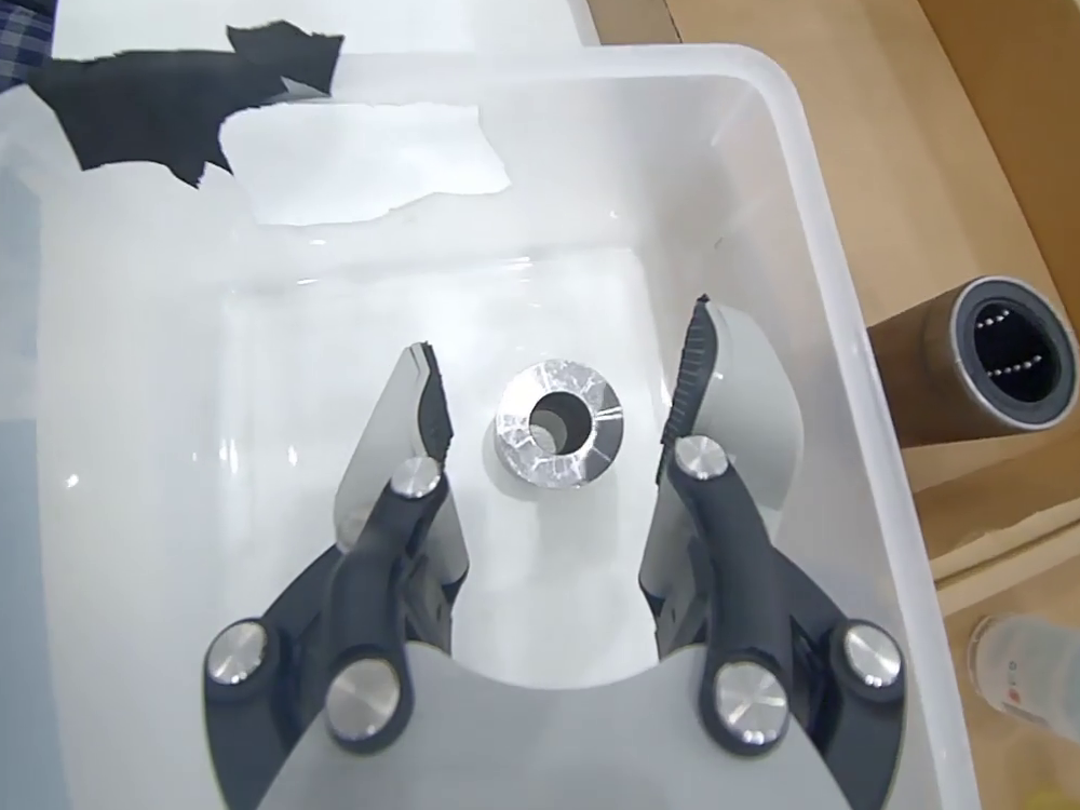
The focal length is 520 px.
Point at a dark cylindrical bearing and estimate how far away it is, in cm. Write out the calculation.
Position in the image: (975, 374)
Edge pixels: (956, 287), (999, 437)
Span in the image = sqrt((999 - 956)^2 + (437 - 287)^2) = 156 px
Real span ≈ 4.8 cm
Depth = focal length * real span / span in the image = 520 * 4.8 / 156 = 16.0 cm
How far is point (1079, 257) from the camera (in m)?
0.235
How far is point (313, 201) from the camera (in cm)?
15.5
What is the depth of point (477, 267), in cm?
20.7
